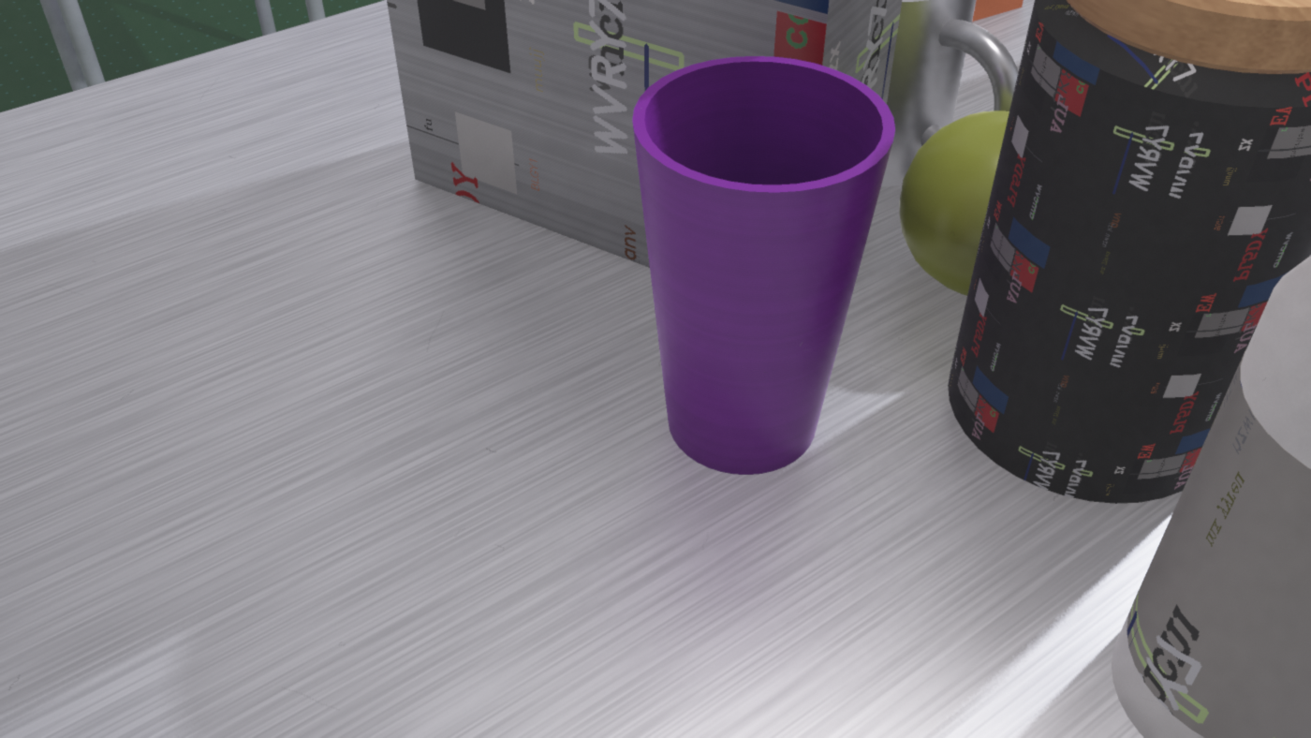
Question: Need depth of the cup at <755, 245> from the camera.
Answer: 28.6 centimetres.

Question: Need depth of the spot at pixel <743, 213> from the camera.
Answer: 27.9 centimetres.

Question: Need depth of the spot at pixel <413, 576> from the camera.
Answer: 32.4 centimetres.

Question: Need depth of the spot at pixel <666, 360> from the camera.
Answer: 33.8 centimetres.

